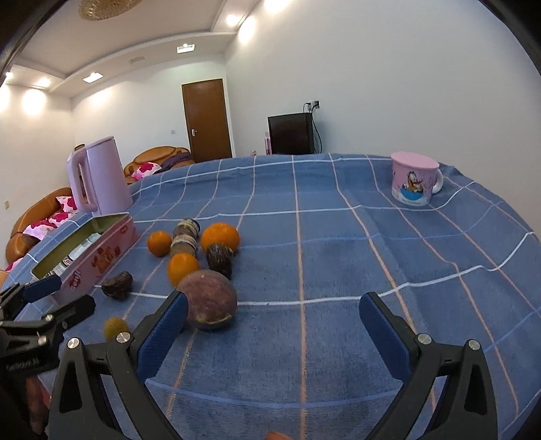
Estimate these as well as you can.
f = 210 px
pink cartoon mug in view - Yes
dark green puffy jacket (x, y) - No dark green puffy jacket visible
the spot at (172, 123) distance from lens - 345 centimeters
pixel of the passion fruit - (207, 300)
Euclidean distance the spot at (156, 81) to the spot at (299, 177) - 456 centimeters
